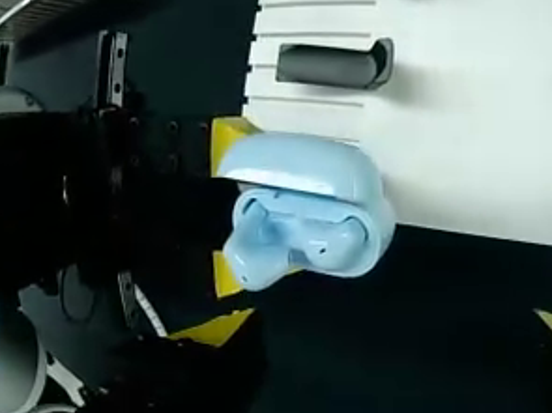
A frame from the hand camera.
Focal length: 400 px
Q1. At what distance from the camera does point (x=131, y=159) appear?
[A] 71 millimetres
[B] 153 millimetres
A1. B

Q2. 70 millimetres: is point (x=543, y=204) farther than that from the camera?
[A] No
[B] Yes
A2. B

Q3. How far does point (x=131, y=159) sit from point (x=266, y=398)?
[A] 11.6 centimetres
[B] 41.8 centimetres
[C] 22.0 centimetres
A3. C

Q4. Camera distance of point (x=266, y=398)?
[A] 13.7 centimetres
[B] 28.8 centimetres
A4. B

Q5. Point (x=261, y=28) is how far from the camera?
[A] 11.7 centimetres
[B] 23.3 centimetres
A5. B

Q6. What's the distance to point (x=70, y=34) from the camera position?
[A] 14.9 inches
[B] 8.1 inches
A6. A

